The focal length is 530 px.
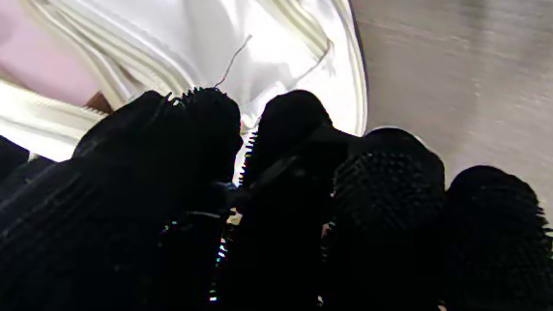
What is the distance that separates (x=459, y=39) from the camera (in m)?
0.169

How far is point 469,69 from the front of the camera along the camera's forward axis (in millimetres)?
177

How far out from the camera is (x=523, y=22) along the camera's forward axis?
0.493 ft

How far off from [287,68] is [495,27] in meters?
0.072

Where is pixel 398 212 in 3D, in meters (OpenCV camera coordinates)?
(0.023, 0.011, 0.105)

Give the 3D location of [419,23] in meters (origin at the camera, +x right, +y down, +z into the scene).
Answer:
(0.046, -0.043, 0.176)

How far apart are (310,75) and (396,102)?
39 millimetres

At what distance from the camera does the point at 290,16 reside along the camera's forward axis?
18.9 centimetres

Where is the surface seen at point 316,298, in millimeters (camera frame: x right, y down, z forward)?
(7, 28, 108)

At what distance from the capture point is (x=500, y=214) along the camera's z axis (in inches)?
4.08

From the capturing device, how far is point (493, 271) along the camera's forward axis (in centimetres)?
10.1

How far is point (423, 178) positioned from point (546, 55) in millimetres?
72

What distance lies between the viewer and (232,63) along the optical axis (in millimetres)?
188

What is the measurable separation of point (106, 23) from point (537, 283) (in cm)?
14.5

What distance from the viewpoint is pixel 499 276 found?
0.332 ft

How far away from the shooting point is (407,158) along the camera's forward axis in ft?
0.357
